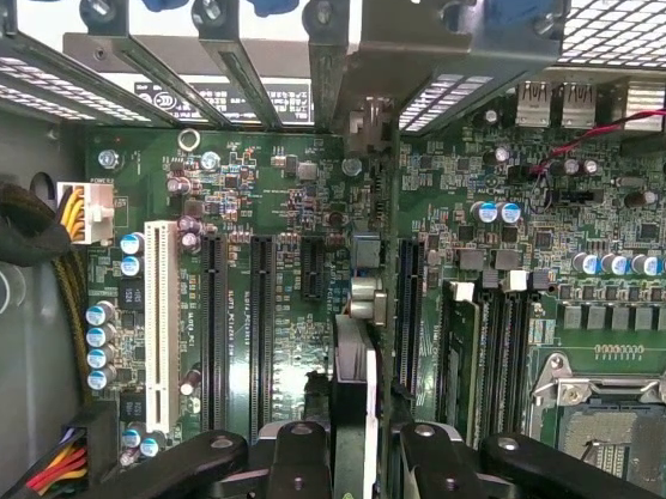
<question>what depth is the green motherboard at 273,193 at
[A] 14 in
[B] 8 in
[C] 49 in
[D] 26 in</question>
<answer>B</answer>
<question>How far is the spot at 643,353 located from the gpu at 355,373?
[A] 3 in
[B] 1 in
[C] 6 in</question>
<answer>C</answer>
<question>Estimate depth: the bare processor socket at 616,415.
[A] 8 in
[B] 5 in
[C] 13 in
[D] 21 in</question>
<answer>A</answer>
<question>Which is farther from the spot the photo was taken from, the spot at 643,353 or the gpu at 355,373?
[A] the spot at 643,353
[B] the gpu at 355,373</question>
<answer>A</answer>
<question>Taking 6.1 in as the threshold, is the spot at 574,299 beyond it from the camera?
[A] Yes
[B] No</question>
<answer>A</answer>
<question>what is distance of the spot at 213,148 to the camera
[A] 4 in
[B] 8 in</question>
<answer>B</answer>
<question>What's the camera's distance to the spot at 492,107?
[A] 13 in
[B] 7 in</question>
<answer>B</answer>
<question>What's the depth to the spot at 83,230?
[A] 7 in
[B] 15 in</question>
<answer>A</answer>
